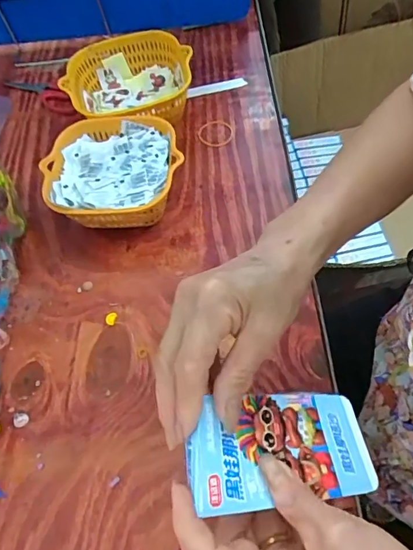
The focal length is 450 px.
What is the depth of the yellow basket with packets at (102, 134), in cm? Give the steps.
Edges: (39, 162), (184, 162)
True size ≈ 16.4 cm
Size in the image = 184 - 39 = 145 px
Distance from the camera = focal length · true size / size in the image = 450 · 16.4 / 145 = 50.9 cm
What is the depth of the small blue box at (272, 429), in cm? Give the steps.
Edges: (186, 462), (363, 437)
True size ≈ 11.2 cm
Size in the image = √((363 - 186)² + (462 - 437)²) = 179 px
Distance from the camera = focal length · true size / size in the image = 450 · 11.2 / 179 = 28.2 cm
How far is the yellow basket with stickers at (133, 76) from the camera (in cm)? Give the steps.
Edges: (58, 80), (191, 79)
True size ≈ 17.3 cm
Size in the image = √((191 - 58)² + (80 - 79)²) = 133 px
Distance from the camera = focal length · true size / size in the image = 450 · 17.3 / 133 = 58.5 cm
